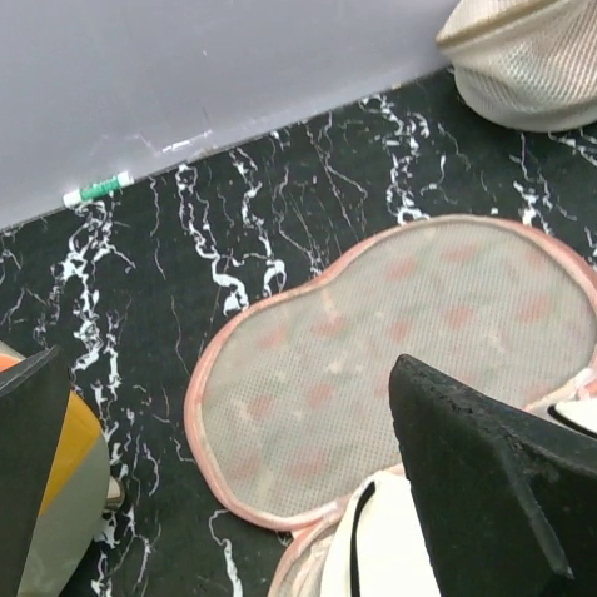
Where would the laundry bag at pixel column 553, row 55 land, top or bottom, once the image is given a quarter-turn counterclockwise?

top

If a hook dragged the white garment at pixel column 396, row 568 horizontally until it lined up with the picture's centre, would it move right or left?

left

